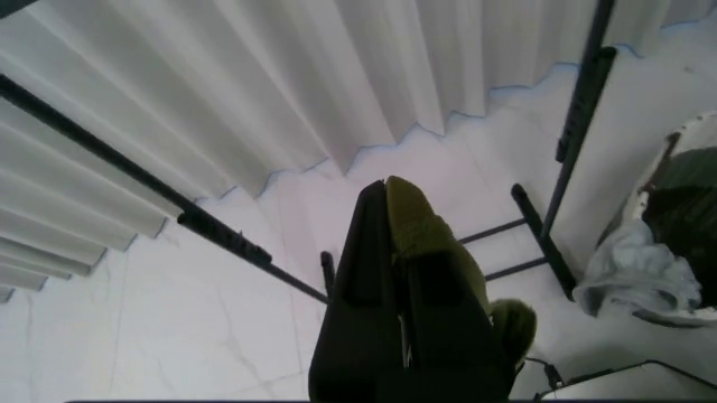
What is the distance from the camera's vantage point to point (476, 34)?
1.11 metres

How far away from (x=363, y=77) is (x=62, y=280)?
69.52 inches

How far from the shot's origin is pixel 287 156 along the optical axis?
1.43 m

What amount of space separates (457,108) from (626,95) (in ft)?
1.95

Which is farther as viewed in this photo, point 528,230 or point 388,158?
point 388,158

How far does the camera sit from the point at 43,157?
1179 mm

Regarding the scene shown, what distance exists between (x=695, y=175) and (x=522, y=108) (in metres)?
0.62

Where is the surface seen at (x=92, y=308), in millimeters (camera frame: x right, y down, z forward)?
(-1197, 477, 1610)

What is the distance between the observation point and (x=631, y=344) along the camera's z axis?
96.6 cm

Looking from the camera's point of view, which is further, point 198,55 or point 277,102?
point 277,102

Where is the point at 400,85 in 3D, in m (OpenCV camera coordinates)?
(0.155, -0.424, 1.302)

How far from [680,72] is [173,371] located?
2151mm

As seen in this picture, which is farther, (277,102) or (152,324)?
(152,324)

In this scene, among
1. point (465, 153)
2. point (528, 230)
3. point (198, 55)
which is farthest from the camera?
point (465, 153)

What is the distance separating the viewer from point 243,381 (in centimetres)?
124.7

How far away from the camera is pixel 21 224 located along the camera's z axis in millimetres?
1412

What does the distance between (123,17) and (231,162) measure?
1.938 ft

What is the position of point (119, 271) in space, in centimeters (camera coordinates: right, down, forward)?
(-111.0, 32.0, 166.6)

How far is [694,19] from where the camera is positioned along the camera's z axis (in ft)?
4.42

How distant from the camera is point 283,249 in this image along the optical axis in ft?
4.74

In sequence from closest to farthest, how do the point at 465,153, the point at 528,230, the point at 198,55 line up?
the point at 198,55
the point at 528,230
the point at 465,153

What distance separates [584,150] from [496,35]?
499mm

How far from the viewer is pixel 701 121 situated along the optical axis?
728 millimetres
